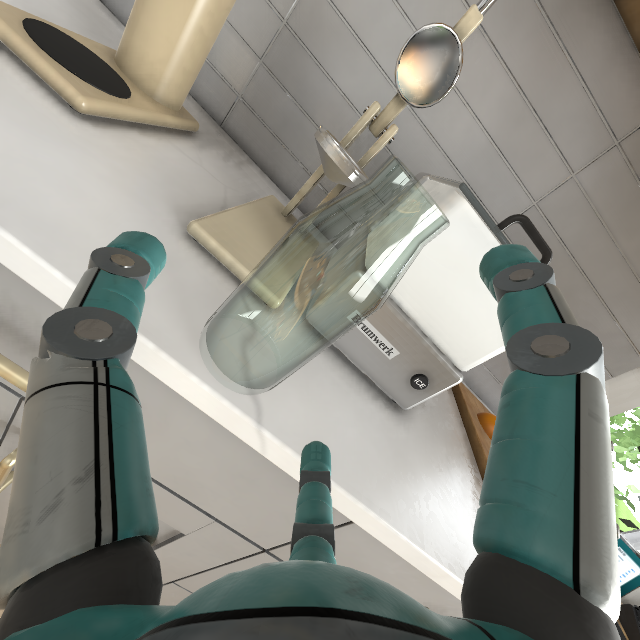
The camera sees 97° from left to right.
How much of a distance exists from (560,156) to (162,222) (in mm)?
746

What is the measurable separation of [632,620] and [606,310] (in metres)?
1.396

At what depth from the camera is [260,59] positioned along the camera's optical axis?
0.580 m

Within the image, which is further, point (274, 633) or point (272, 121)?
point (272, 121)

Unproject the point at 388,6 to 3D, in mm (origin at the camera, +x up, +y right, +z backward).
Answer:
(566, 124, -512)

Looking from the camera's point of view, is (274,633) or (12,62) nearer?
(274,633)

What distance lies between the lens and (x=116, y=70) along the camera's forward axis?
39.8cm

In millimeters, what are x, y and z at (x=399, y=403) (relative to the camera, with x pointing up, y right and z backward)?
(-130, 124, -442)

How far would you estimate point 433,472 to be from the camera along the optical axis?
0.415 meters

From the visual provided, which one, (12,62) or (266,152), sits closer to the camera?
(12,62)

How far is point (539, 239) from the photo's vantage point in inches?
12.67

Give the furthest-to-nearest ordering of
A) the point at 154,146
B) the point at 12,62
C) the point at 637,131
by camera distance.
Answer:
the point at 637,131, the point at 154,146, the point at 12,62

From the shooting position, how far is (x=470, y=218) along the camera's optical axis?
12.02 inches

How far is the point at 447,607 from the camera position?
40.6cm

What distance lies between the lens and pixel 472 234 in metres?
0.313

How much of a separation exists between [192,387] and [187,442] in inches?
4.80

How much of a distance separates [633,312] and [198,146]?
1.042m

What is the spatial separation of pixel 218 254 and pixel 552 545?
34.6 cm

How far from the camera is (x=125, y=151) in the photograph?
0.342m

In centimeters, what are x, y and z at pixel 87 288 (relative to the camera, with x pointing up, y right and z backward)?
(0.8, -6.2, -7.6)

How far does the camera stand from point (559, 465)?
4.8cm

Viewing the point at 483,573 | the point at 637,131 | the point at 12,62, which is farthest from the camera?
the point at 637,131

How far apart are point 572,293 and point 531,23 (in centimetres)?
55.5
